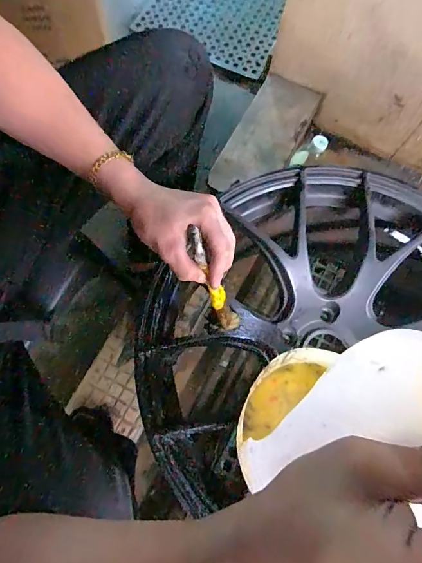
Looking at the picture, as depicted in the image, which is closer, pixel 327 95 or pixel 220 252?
pixel 220 252

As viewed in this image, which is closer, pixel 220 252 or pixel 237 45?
pixel 220 252

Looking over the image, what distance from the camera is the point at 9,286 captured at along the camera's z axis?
456 mm

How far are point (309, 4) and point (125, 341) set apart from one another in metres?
0.819

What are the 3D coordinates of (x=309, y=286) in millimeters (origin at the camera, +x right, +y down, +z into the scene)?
(137, 8, 500)

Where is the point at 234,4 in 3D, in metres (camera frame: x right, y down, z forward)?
(0.078, -0.921, 1.189)

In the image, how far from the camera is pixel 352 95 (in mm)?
888

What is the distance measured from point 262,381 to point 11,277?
33.8 cm

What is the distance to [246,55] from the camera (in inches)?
44.63

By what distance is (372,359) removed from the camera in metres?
0.170

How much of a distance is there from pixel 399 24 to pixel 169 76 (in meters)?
0.584

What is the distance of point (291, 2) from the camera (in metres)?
0.782

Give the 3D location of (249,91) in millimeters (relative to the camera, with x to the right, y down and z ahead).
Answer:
(121, -593, 1114)

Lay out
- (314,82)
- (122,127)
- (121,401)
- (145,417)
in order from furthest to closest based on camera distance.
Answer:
1. (314,82)
2. (121,401)
3. (122,127)
4. (145,417)

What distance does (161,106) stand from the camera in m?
0.447

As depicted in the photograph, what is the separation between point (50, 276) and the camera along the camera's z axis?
504 mm

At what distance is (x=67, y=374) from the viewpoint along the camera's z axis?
2.210 ft

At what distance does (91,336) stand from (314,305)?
1.472 feet

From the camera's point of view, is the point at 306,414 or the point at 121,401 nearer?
the point at 306,414

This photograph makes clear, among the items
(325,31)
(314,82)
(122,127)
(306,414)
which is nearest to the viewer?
(306,414)

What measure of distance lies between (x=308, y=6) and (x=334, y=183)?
521mm

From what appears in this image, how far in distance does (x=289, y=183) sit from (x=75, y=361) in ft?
1.677

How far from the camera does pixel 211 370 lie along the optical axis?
80.6cm
